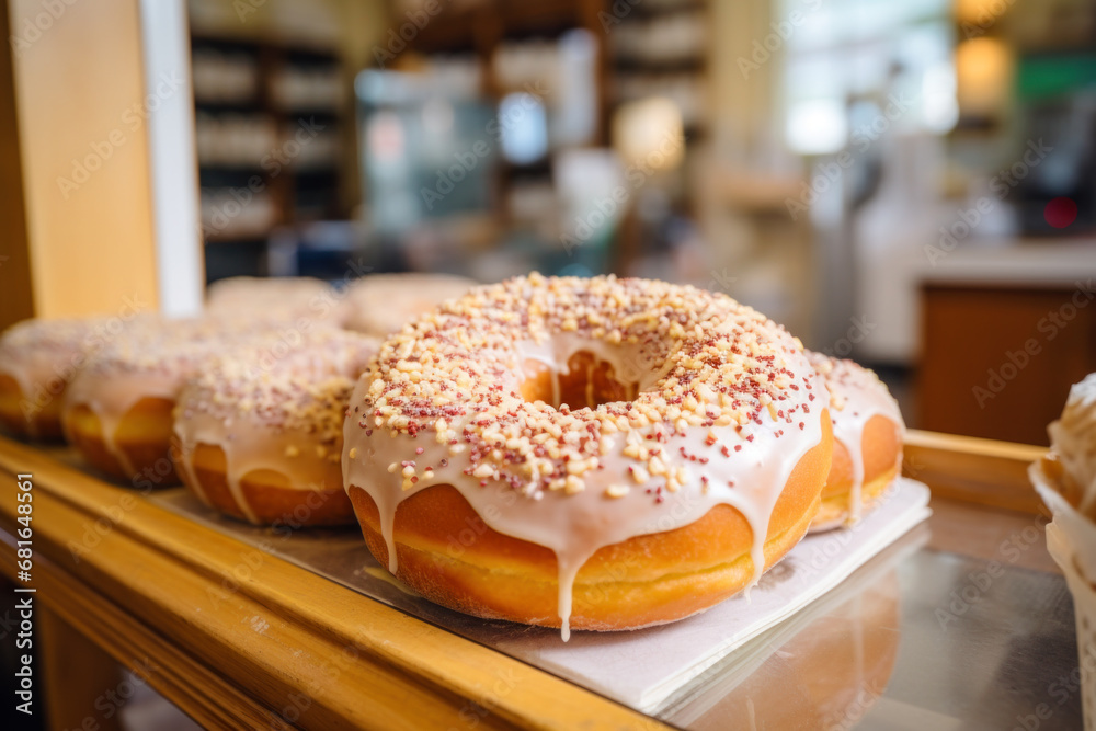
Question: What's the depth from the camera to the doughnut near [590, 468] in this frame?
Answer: Looks like 20.6 cm.

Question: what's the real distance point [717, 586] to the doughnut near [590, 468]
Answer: 3.7 cm

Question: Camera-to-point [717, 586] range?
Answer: Around 21.4 cm.

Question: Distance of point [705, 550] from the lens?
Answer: Maybe 20.9 cm.

